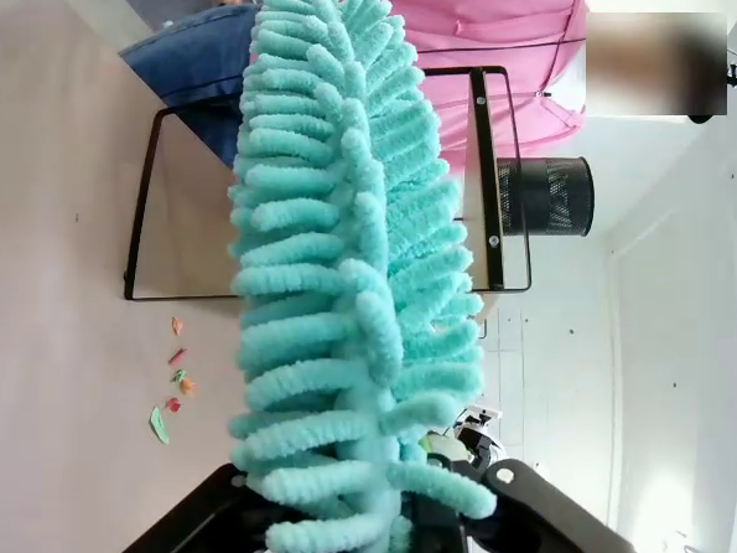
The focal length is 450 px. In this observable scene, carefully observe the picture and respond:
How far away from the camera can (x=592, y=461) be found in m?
2.285

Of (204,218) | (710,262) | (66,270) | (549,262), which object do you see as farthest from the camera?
(549,262)

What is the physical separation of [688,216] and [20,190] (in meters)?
2.402

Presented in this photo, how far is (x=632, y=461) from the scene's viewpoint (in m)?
2.151

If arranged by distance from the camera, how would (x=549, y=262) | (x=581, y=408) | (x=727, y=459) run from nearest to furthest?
(x=727, y=459) < (x=581, y=408) < (x=549, y=262)

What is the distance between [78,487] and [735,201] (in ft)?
7.126

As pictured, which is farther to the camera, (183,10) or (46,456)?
(183,10)

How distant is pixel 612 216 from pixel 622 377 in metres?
1.004

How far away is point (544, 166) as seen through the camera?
38.0 cm

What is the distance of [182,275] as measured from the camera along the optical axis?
0.477m

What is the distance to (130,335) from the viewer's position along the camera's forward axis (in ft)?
1.229

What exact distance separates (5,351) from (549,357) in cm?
271.6

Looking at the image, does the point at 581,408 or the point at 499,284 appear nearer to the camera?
the point at 499,284

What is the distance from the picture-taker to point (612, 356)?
8.083 feet

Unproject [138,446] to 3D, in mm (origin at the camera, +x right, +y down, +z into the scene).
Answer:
(-220, 159, 365)

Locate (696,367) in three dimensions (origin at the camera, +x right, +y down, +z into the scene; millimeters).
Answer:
(1565, 406, 1699)

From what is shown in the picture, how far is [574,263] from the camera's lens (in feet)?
8.773

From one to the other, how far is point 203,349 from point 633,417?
2.554 meters

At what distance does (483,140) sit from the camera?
0.341 meters

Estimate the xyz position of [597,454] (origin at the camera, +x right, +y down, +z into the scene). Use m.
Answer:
(1.380, 1.045, 2.292)

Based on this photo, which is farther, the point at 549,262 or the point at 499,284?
the point at 549,262

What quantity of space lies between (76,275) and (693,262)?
7.617 ft

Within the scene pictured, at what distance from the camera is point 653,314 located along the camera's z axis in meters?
2.131
